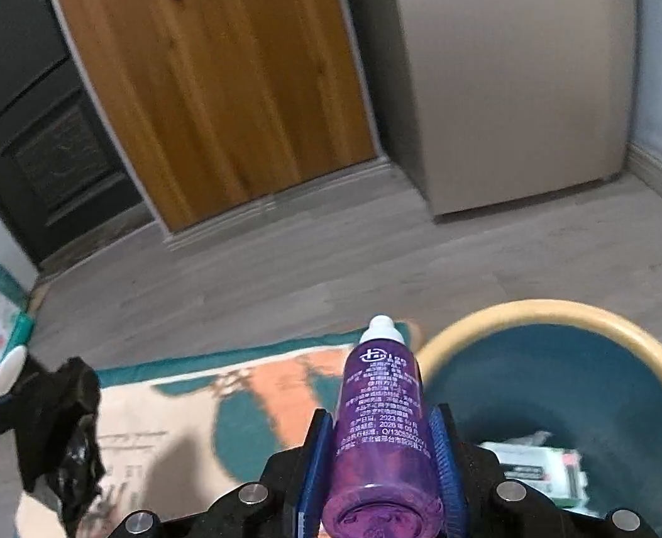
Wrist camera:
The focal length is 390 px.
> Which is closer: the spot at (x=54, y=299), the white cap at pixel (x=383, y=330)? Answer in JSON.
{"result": "white cap at pixel (x=383, y=330)"}
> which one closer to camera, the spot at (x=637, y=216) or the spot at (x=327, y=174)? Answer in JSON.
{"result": "spot at (x=637, y=216)"}
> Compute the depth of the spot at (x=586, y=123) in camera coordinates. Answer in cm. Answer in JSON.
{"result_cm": 69.5}
